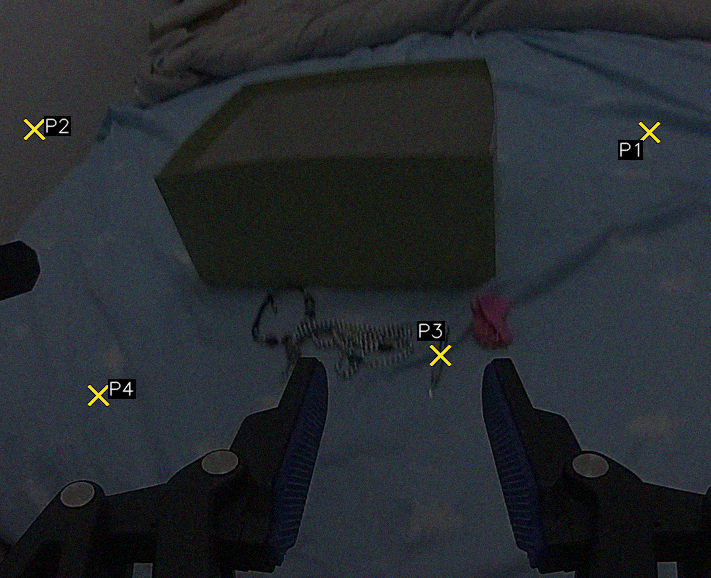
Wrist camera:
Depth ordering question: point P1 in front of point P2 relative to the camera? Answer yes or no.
yes
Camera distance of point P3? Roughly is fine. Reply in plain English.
Relative to the camera, point P3 sits at a depth of 296 mm.
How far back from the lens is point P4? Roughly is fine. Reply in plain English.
Looking through the camera, point P4 is about 332 mm away.
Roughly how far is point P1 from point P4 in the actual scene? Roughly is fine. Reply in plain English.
The distance of point P1 from point P4 is about 570 mm.
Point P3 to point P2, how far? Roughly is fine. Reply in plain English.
The real-world distance between point P3 and point P2 is approximately 1310 mm.
